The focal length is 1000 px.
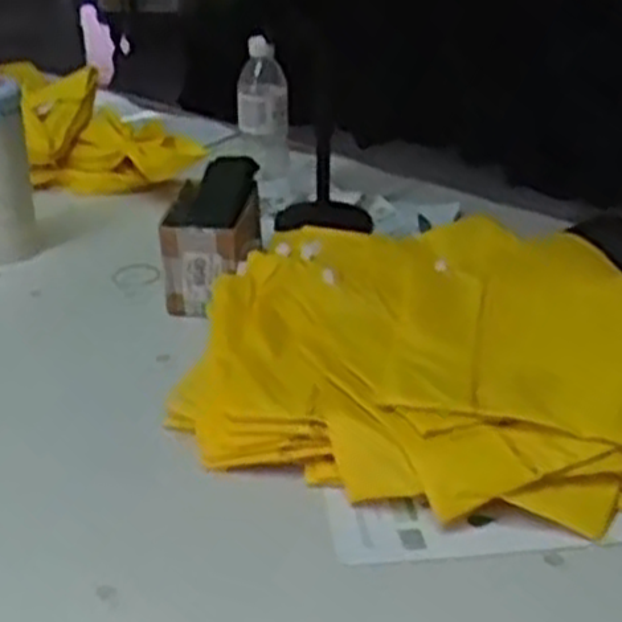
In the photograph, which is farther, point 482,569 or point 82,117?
point 82,117

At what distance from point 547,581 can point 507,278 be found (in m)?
0.364

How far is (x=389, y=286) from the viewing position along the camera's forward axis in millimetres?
1018

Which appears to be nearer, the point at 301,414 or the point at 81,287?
the point at 301,414

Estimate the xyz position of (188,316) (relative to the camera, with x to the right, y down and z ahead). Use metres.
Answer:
(-0.131, 0.006, 1.073)

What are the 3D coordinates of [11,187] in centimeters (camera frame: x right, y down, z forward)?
(-34.9, -14.4, 117.3)

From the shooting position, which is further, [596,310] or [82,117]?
[82,117]

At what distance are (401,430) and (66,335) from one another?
1.322ft

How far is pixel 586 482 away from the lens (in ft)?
2.521

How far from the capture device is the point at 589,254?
3.363 ft

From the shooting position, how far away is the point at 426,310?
980mm

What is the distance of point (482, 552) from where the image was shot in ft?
2.440

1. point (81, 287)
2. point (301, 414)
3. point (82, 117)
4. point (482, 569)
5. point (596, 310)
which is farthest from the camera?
point (82, 117)

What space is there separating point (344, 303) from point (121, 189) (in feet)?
1.680

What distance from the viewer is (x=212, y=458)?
0.835 meters

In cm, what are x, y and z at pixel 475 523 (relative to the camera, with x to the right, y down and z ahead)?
(13.0, 16.7, 78.2)

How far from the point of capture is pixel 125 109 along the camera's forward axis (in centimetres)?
177.4

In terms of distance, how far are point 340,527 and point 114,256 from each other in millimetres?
579

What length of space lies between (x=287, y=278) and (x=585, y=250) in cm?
30.9

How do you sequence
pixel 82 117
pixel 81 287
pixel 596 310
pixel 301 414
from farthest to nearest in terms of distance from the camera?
pixel 82 117
pixel 81 287
pixel 596 310
pixel 301 414

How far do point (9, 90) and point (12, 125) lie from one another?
0.125ft

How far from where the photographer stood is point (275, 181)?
1.371 metres

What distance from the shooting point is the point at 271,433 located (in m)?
0.817
